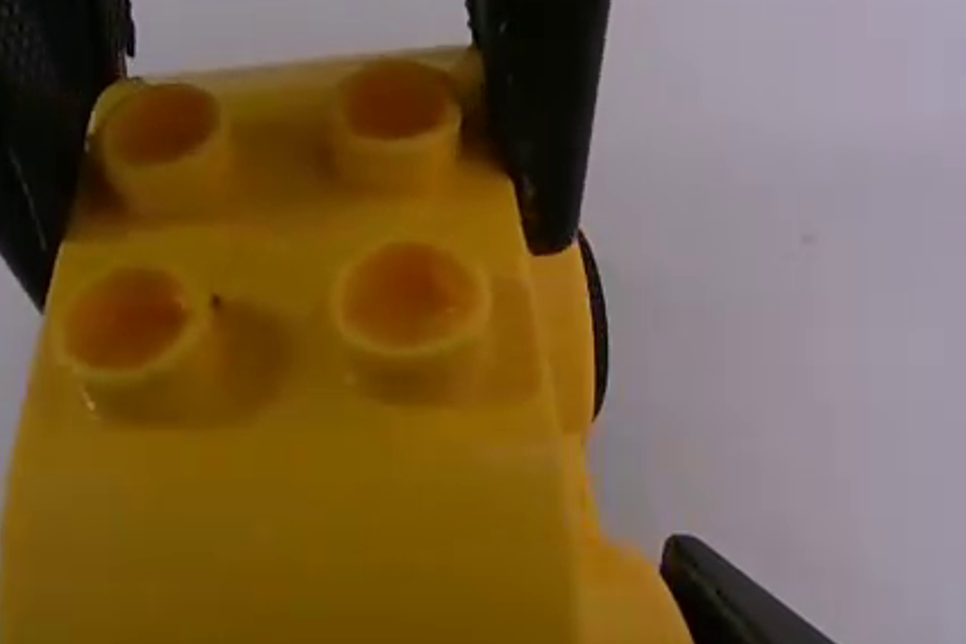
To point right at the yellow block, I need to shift 0.2 inches left and 1.4 inches up.
